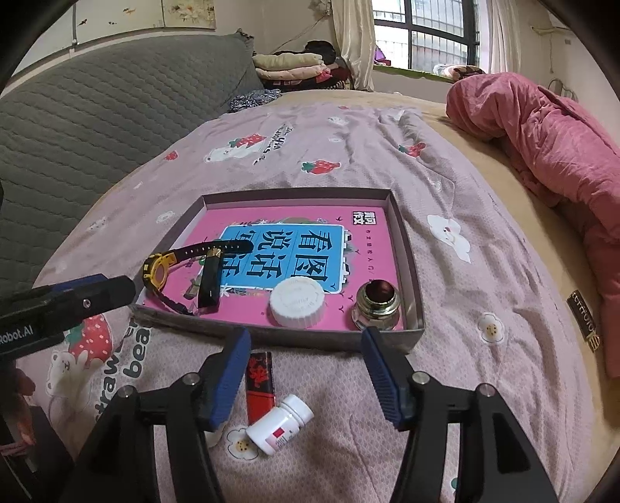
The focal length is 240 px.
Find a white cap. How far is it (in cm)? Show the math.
Pixel: (298, 299)
Edge pixels: (269, 302), (323, 302)
Size in pixels = 323 - 269 = 54 px
Physical size ≈ 4.8 cm
Distance = focal length * physical size / size in pixels = 240 * 4.8 / 54 = 21.3 cm
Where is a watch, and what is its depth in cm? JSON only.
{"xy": [155, 267], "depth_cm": 23.3}
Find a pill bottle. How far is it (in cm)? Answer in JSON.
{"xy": [272, 432], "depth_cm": 13.0}
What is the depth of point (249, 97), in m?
1.062
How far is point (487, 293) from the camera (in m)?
0.200
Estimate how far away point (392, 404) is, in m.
0.071
